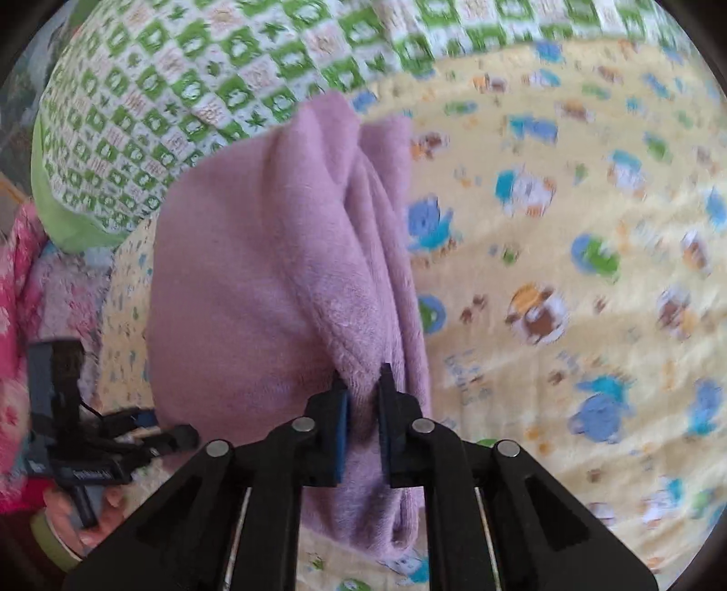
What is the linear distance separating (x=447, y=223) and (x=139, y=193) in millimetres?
501

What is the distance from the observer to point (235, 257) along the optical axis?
151mm

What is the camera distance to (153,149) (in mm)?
278

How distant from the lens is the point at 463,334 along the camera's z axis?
0.14m

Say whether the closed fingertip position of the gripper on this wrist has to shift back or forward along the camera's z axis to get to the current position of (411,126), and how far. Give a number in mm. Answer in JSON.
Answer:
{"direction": "forward", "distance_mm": 53}

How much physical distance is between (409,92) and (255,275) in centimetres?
20.8

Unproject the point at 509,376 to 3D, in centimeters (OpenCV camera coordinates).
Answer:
(7.1, 3.6, 11.7)

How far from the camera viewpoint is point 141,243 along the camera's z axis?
0.39m

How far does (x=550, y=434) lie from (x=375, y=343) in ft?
0.31

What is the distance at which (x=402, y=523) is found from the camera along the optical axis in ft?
0.32

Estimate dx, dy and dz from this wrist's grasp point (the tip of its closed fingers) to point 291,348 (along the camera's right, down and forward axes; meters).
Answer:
(-0.033, -0.014, -0.002)

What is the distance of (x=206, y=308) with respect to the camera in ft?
0.52

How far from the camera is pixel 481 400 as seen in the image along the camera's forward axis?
0.12m

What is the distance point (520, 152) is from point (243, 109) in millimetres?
298

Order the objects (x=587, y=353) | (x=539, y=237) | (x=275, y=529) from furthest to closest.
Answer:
1. (x=539, y=237)
2. (x=587, y=353)
3. (x=275, y=529)

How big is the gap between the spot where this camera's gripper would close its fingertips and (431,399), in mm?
37

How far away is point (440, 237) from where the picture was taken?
0.496 feet

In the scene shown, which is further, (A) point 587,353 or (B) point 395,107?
(B) point 395,107

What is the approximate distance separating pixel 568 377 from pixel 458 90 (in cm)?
22.4

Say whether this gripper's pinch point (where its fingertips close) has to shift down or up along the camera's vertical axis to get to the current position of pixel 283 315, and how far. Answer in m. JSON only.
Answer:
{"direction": "up", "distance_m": 0.030}

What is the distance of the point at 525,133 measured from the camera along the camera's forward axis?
134 mm

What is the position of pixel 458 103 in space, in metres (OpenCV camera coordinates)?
(0.077, -0.154, 0.169)

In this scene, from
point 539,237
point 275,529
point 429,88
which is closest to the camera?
point 275,529

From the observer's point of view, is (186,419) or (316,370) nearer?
(316,370)

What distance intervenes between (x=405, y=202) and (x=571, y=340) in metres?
0.12

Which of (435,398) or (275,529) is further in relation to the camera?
(435,398)

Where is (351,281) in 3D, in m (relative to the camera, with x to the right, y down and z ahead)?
(-0.004, -0.008, 0.111)
